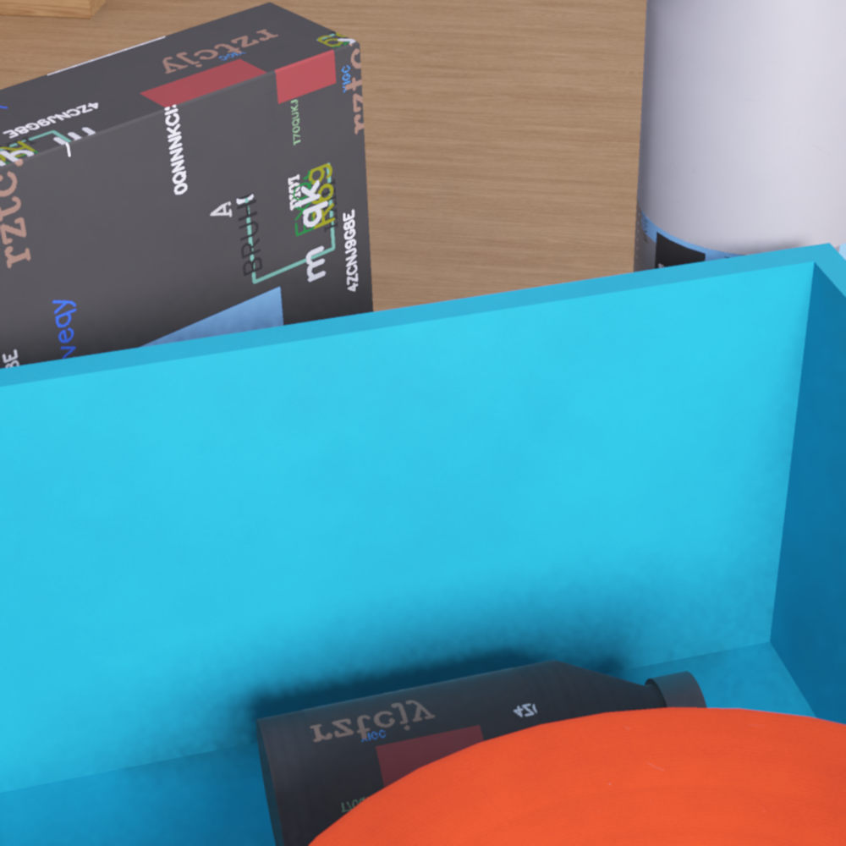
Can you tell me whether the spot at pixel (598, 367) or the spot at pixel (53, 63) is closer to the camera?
the spot at pixel (598, 367)

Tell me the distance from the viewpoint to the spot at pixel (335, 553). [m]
0.588 metres

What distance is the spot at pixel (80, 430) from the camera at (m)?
0.536 metres

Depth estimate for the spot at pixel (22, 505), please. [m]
0.547 metres

